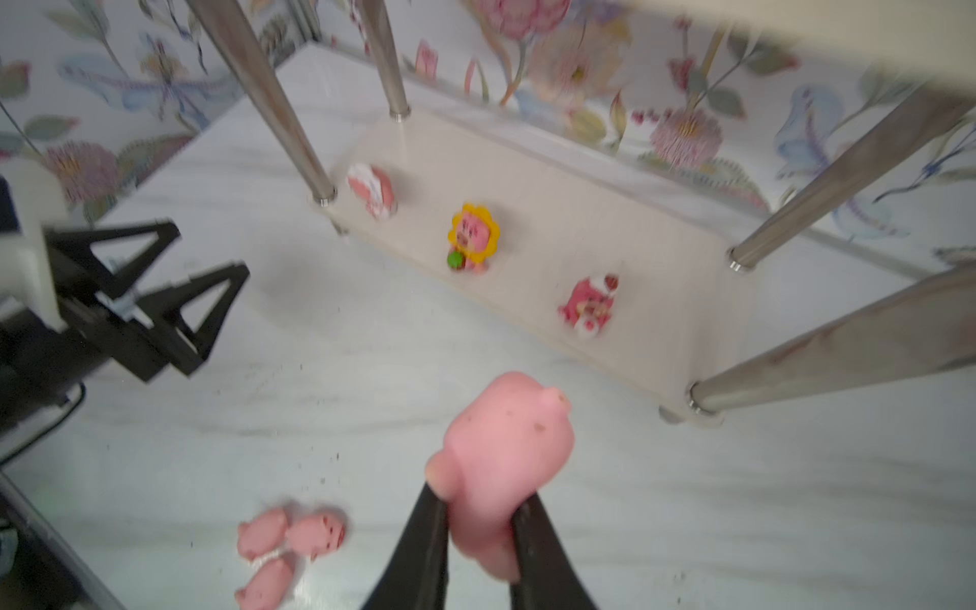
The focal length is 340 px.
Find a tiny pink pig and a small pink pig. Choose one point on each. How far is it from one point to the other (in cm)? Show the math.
Tiny pink pig: at (316, 537), depth ≈ 31.4 cm
Small pink pig: at (510, 439), depth ≈ 8.0 cm
Gap in the image plane ≈ 23.6 cm
Depth gap = 31.4 - 8.0 = 23.4 cm
Straight-line distance = √(gap in the image plane² + depth gap²) = √(23.6² + 23.4²) = 33.2 cm
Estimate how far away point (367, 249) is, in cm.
46.7
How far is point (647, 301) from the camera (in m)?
0.353
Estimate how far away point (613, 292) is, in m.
0.300
